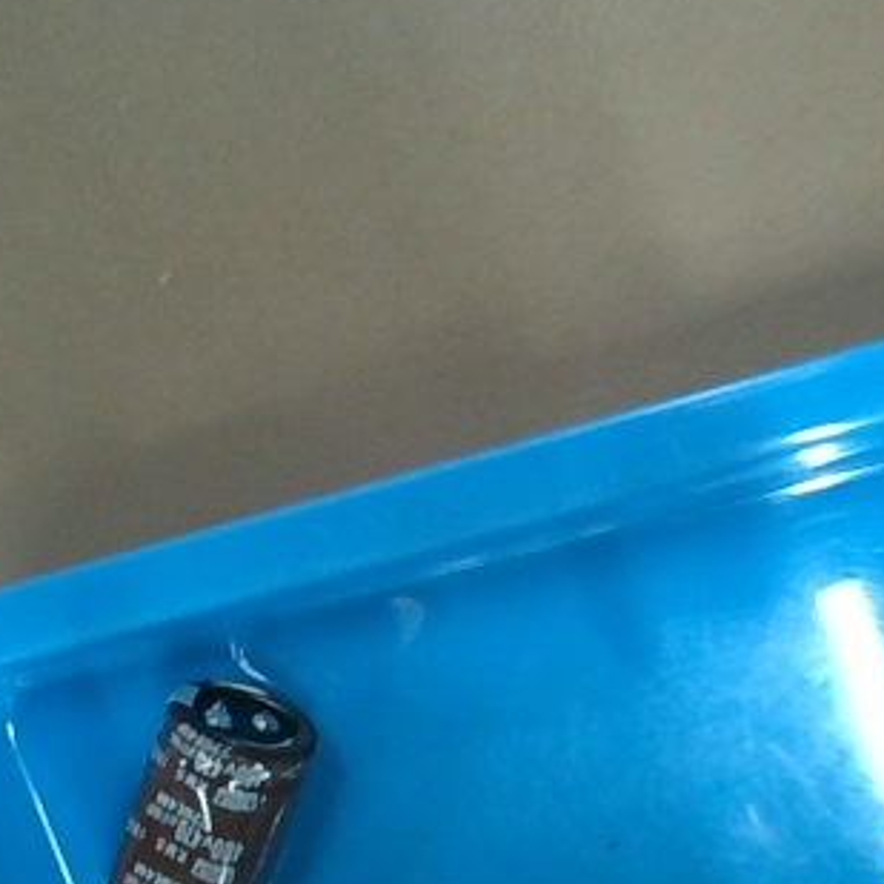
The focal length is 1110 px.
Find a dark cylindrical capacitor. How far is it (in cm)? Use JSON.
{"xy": [230, 759], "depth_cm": 20.5}
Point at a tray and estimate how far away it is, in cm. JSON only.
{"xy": [879, 639], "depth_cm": 21.6}
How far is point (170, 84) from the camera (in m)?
0.207
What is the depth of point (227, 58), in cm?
20.5
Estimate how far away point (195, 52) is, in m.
0.205
